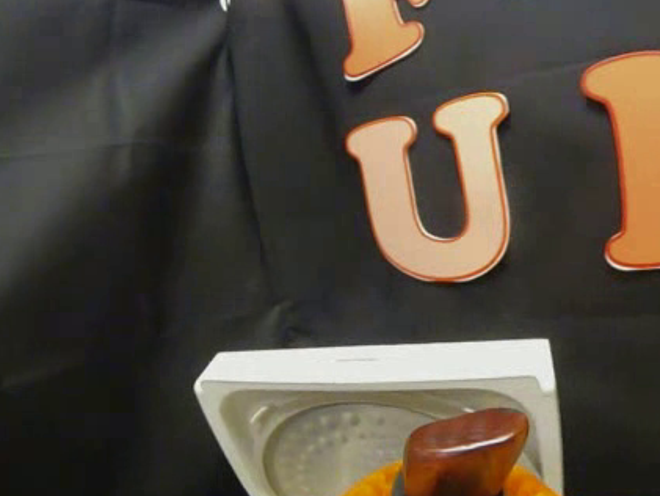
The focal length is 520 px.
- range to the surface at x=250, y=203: 41.7 inches
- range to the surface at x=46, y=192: 29.6 inches
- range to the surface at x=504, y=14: 24.9 inches
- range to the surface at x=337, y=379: 10.4 inches
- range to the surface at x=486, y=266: 28.2 inches
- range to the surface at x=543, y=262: 25.6 inches
